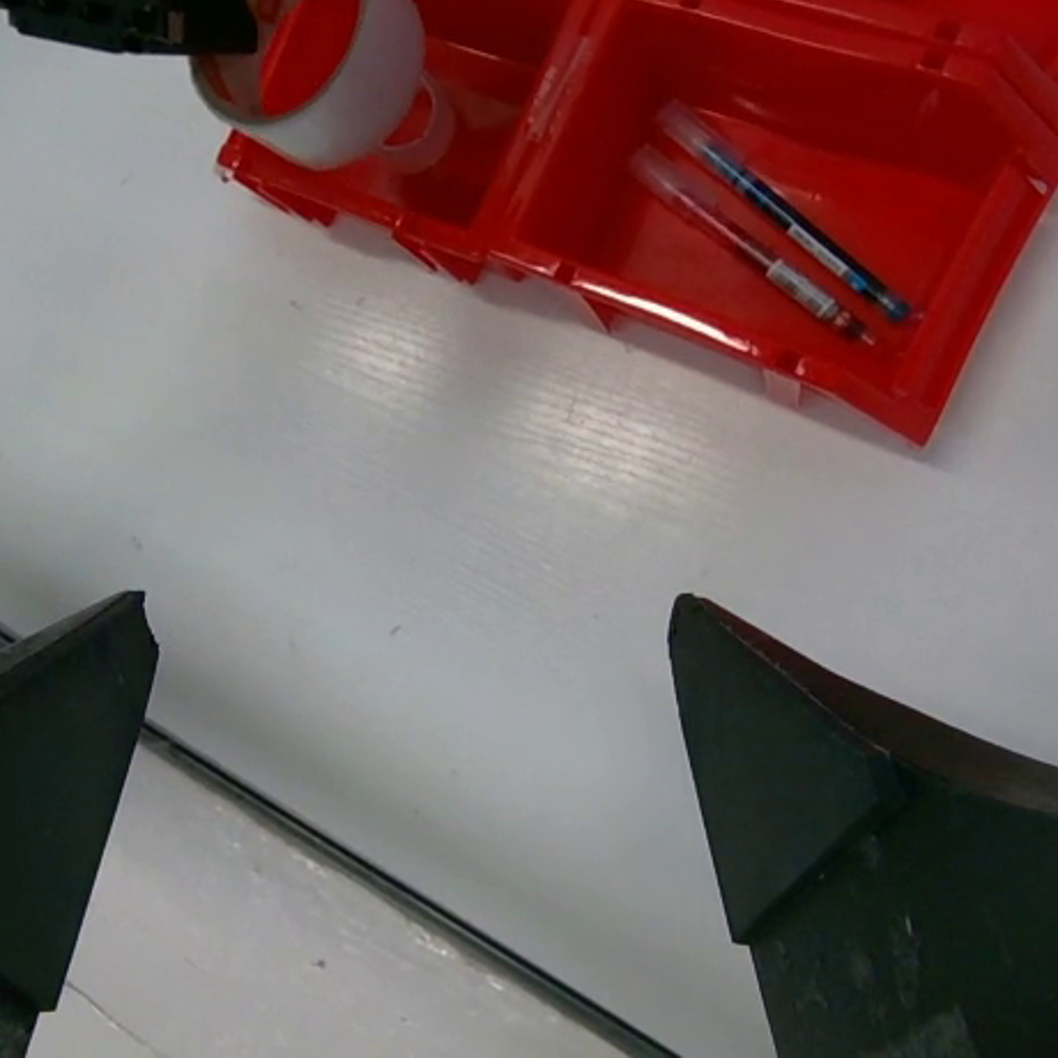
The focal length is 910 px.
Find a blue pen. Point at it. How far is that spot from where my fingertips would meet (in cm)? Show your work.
Where the fingertips would meet: pixel (408, 615), depth ≈ 14.9 cm
Blue pen: pixel (681, 125), depth ≈ 40.2 cm
Forward = object depth − fingertip depth = 40.2 − 14.9 = 25.3 cm
Right of the fingertips ≈ 11.2 cm
Down from the fingertips ≈ -18.6 cm
Distance = √(forward² + right² + down²) = √(25.3² + 11.2² + (-18.6)²) = 33.3 cm
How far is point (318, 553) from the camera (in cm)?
46.4
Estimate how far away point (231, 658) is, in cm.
47.9
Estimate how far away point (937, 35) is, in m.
0.303
